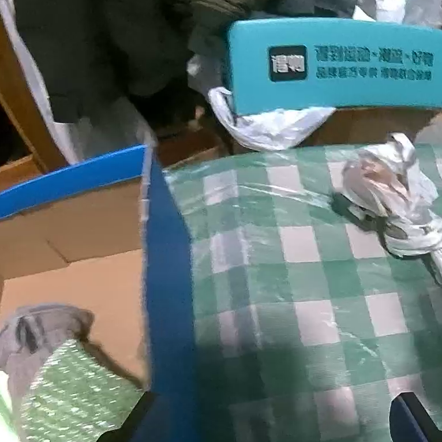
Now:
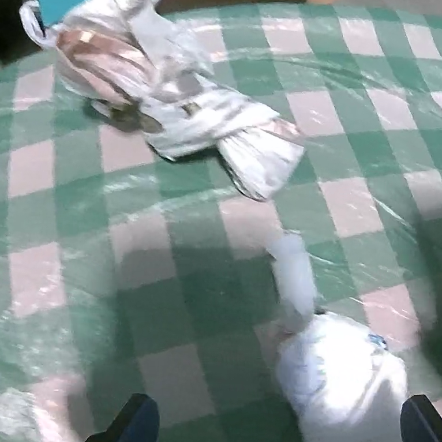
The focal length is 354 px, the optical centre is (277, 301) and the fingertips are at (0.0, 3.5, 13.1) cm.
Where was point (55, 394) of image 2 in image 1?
[334, 398]
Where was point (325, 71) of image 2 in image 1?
out of view
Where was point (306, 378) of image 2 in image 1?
out of view
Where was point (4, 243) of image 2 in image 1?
[289, 293]
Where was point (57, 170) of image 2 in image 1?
[321, 250]
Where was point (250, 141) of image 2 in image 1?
out of view
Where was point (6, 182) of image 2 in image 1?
[281, 249]
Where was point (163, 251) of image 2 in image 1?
[399, 315]
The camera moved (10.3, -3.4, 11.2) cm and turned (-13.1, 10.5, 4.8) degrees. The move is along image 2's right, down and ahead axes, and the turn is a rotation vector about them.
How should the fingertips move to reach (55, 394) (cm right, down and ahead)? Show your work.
In image 1: (334, 398)
Lens distortion: too large to triangulate
Depth ≈ 14.2 cm
Right of the camera ≈ -10.7 cm
Down from the camera ≈ 4.5 cm
Offset = (right, down, depth) − fingertips = (-10.7, 4.5, 14.2) − (0.0, 3.5, 13.1) = (-10.7, 1.0, 1.1) cm
Between the fingers? no
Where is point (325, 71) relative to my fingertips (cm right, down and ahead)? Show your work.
In image 1: out of view, so can't triangulate
Depth ≈ 20.6 cm
Right of the camera ≈ 3.3 cm
Down from the camera ≈ -15.9 cm
Offset = (right, down, depth) − fingertips = (3.3, -15.9, 20.6) − (0.0, 3.5, 13.1) = (3.3, -19.4, 7.5) cm
Between the fingers? no
